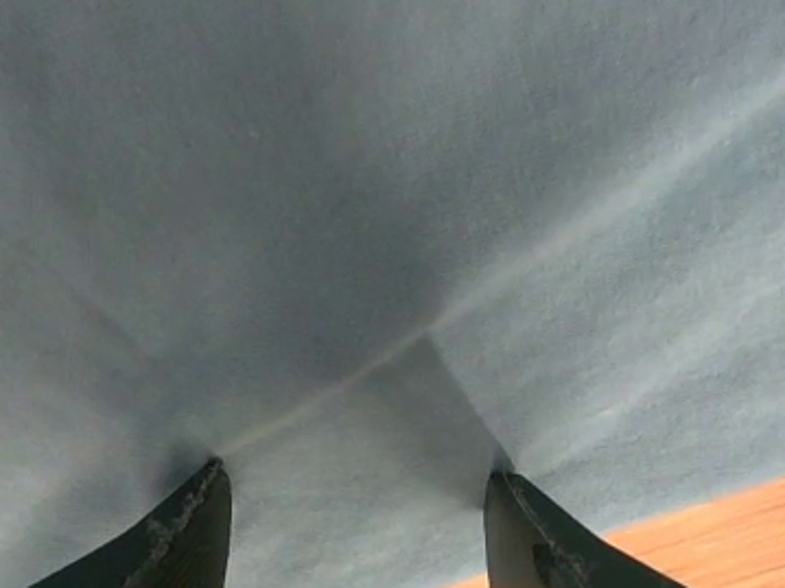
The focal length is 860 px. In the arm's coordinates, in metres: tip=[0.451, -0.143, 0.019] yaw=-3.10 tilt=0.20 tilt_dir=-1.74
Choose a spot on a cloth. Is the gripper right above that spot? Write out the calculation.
Cloth: at (353, 169)
Spot straight below the gripper: (362, 463)
Gap right in the image ≈ -0.001 m
Gap up in the image ≈ 0.057 m
Image right, in the arm's axes = (cos(yaw), sin(yaw)) = (cos(-3.10), sin(-3.10)) = (-0.999, -0.042)
Image up, in the arm's axes = (-sin(yaw), cos(yaw)) = (0.042, -0.999)
Move = gap right × image right + gap up × image up = -0.001 × (-0.999, -0.042) + 0.057 × (0.042, -0.999) = (0.003, -0.057) m
Goal = tip + move = (0.451, -0.143) + (0.003, -0.057) = (0.454, -0.200) m
Distance to move = √(0.003² + (-0.057)²) = 0.057 m
Lined up (within 0.02 m)? 0.057 ≥ 0.02, so no
